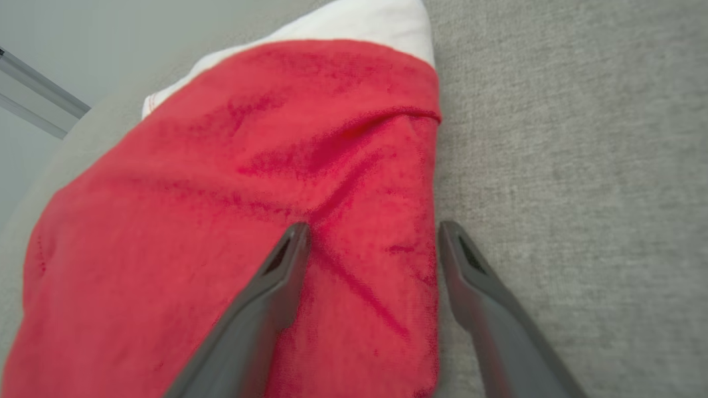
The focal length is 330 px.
* **range to point (242,380) (millimeters):** 63
* **point-to-point distance point (351,163)–point (42,278) (millimeters):** 123
* **distance camera to point (327,195) (millimeters):** 102
* **estimated 3D distance, point (327,195) to point (555,305) (millimeters):** 68
* **more distant of point (555,305) / point (346,14):** point (346,14)
